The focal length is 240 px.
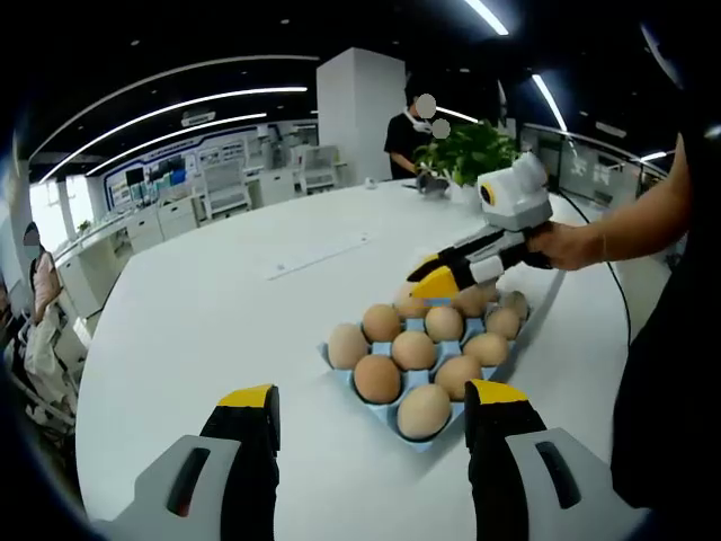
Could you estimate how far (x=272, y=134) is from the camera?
5.423 metres

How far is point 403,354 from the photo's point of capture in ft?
0.665

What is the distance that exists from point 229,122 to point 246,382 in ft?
22.830

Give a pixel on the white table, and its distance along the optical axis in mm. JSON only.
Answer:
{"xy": [203, 327], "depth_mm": 296}

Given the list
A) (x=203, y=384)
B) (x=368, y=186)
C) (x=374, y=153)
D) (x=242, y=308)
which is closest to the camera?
(x=203, y=384)

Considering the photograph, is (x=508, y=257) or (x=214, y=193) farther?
(x=214, y=193)

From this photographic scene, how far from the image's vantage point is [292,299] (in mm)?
359

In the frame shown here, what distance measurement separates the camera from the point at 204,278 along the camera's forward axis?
0.421m

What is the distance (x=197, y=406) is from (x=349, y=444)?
0.569 feet

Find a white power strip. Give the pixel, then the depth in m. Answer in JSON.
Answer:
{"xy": [316, 256], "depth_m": 0.483}

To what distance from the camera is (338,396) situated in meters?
0.215

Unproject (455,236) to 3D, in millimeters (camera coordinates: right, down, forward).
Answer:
(217, -94, 560)

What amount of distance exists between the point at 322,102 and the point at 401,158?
2.727m

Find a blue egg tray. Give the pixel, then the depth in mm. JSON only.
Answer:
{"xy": [383, 413], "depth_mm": 166}

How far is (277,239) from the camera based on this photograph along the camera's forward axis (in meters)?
0.581

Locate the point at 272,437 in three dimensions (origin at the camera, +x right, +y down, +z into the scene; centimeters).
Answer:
(-3.7, 6.4, 7.2)

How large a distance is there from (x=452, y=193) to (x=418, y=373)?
0.834 meters

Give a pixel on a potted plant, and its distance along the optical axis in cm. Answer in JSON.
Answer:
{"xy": [473, 147], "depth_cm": 66.4}

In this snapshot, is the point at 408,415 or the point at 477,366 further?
the point at 477,366

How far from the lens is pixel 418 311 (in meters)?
0.260

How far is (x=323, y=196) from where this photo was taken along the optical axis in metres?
0.975
